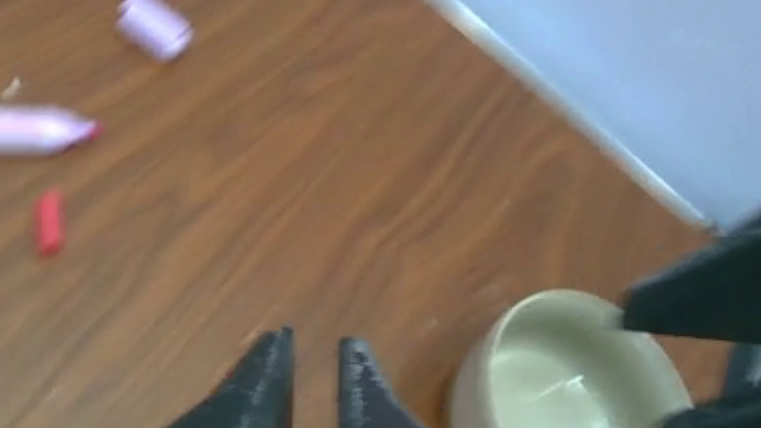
1. What is the depth gap between the gripper fingertips and the pale pink cap, along the approach direction only, in cm?
34.2 cm.
2. Could you estimate how far the beige bowl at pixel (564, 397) is from the camera, in cm?
Roughly 48.8 cm from the viewpoint.
